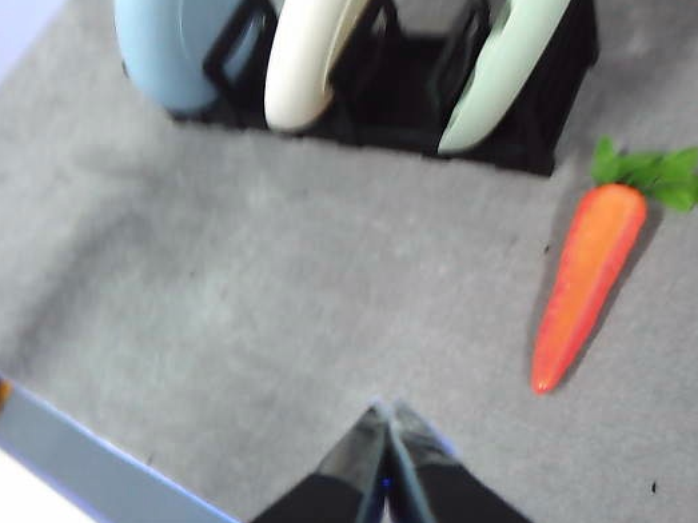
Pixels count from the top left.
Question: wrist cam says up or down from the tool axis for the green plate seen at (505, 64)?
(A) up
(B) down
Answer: A

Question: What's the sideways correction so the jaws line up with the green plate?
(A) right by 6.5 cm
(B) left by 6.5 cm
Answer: A

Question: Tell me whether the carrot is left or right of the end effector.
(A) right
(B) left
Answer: A

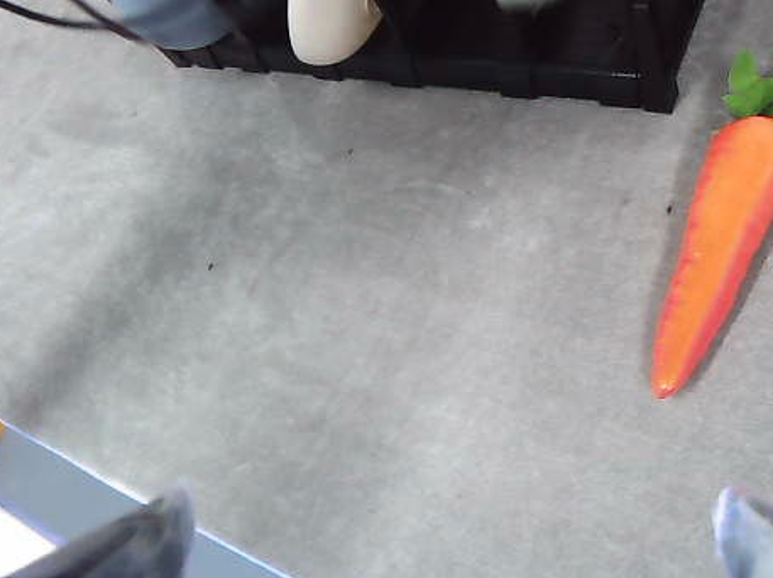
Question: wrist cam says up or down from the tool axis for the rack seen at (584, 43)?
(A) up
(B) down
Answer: A

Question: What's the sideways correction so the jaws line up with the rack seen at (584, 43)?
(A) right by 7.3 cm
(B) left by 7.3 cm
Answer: A

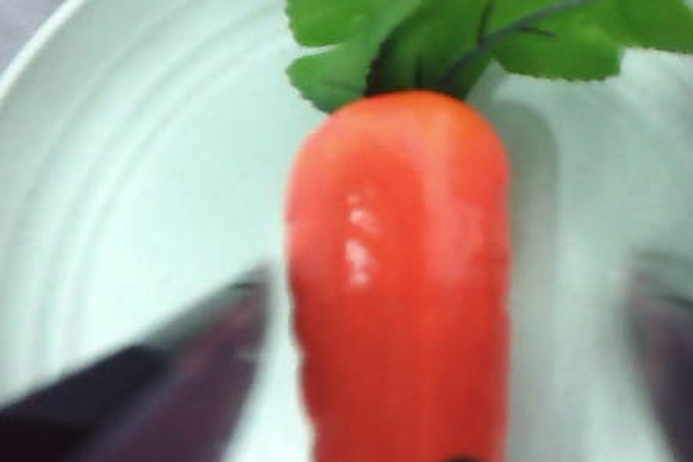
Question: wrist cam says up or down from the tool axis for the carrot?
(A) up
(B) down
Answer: A

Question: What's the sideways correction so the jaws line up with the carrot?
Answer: Left by 0.8 cm

